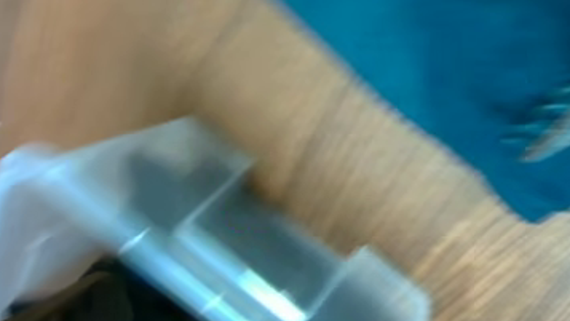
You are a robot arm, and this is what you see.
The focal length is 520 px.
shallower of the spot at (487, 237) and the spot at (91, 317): the spot at (91, 317)
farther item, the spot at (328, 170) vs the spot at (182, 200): the spot at (328, 170)
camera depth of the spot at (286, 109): 36.8 cm
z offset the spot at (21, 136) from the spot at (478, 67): 25.7 cm
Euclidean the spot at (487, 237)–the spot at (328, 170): 11.9 cm
